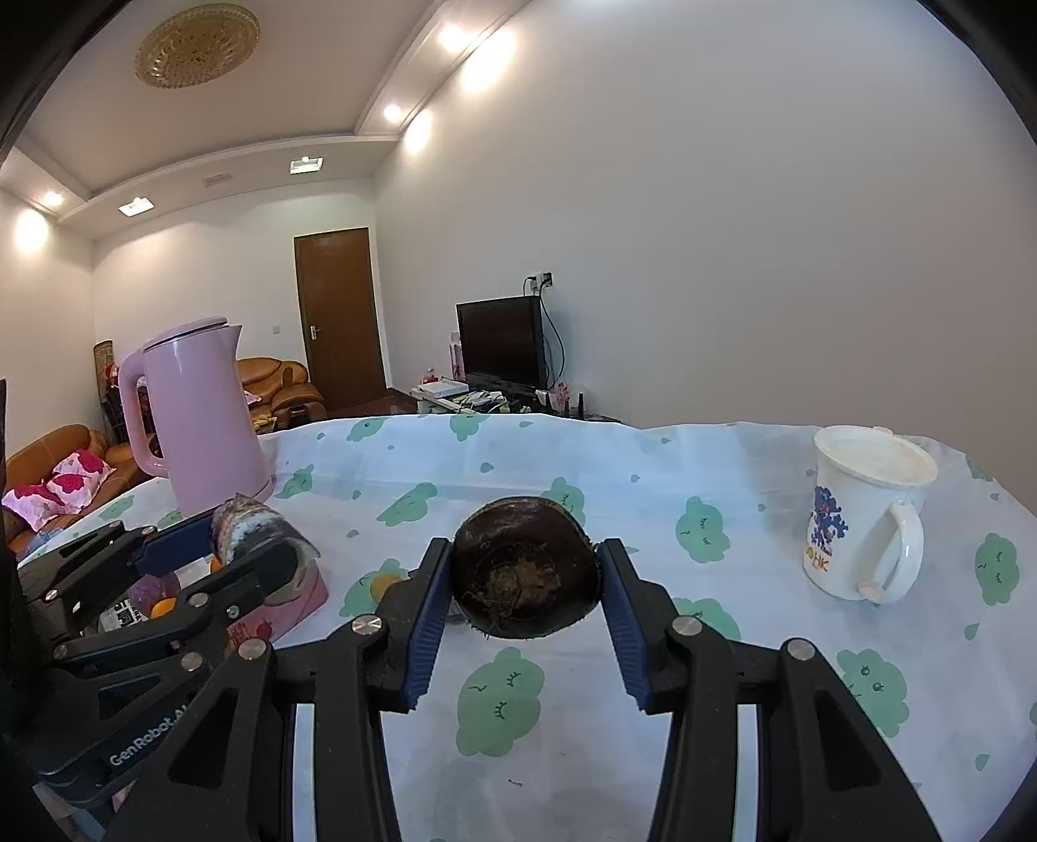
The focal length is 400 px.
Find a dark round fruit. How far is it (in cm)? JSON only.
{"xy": [524, 562], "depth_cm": 10.6}
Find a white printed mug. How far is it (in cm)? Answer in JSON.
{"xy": [855, 457], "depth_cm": 18.4}
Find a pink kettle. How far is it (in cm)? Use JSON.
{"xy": [214, 460], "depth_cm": 34.4}
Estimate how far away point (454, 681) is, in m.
0.183
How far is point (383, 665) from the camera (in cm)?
6.6
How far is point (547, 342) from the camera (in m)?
1.862
